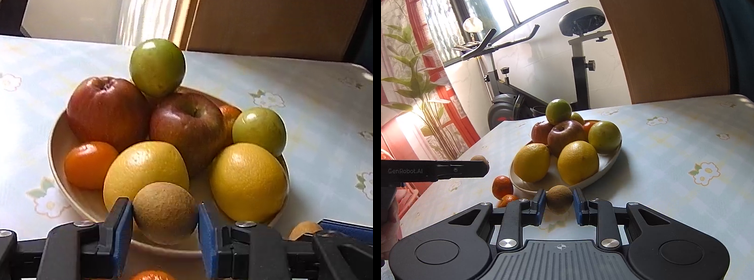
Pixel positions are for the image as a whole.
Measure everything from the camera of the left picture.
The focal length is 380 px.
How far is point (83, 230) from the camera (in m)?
0.106
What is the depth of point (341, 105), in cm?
48.2
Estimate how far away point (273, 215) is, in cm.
26.8
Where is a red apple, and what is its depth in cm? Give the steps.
Pixel: (188, 127)
Edge pixels: (161, 100), (216, 153)
Apparent span = sqrt((216 - 161)^2 + (153 - 100)^2) = 76 px
Physical span: about 5.9 cm
Distance from the camera = focal length * physical span / apparent span = 380 * 5.9 / 76 = 29.5 cm
